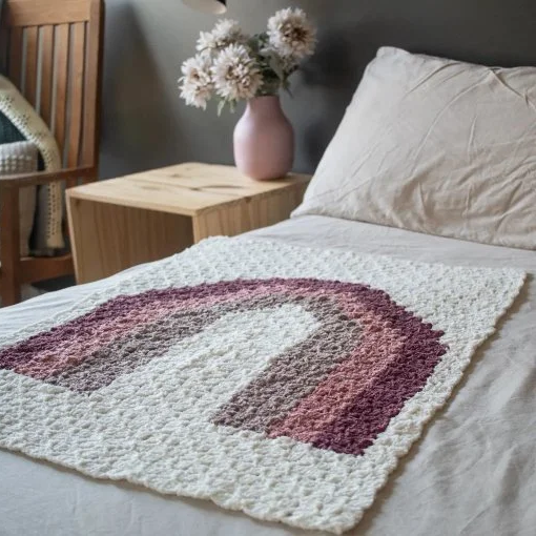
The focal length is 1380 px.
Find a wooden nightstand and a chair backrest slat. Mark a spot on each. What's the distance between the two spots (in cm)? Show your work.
Wooden nightstand: pixel (169, 213), depth: about 366.1 cm
Chair backrest slat: pixel (76, 94), depth: about 373.7 cm
Gap in the image plane: about 41.6 cm
Depth gap = 373.7 - 366.1 = 7.6 cm
Straight-line distance = sqrt(gap in the image plane^2 + depth gap^2) = sqrt(41.6^2 + 7.6^2) = 42.3 cm
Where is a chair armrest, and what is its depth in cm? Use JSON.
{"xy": [39, 178], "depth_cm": 346.2}
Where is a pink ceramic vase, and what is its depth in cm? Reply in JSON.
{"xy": [264, 140], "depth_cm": 336.7}
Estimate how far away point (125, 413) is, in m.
2.227
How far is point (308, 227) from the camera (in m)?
2.997
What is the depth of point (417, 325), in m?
2.467
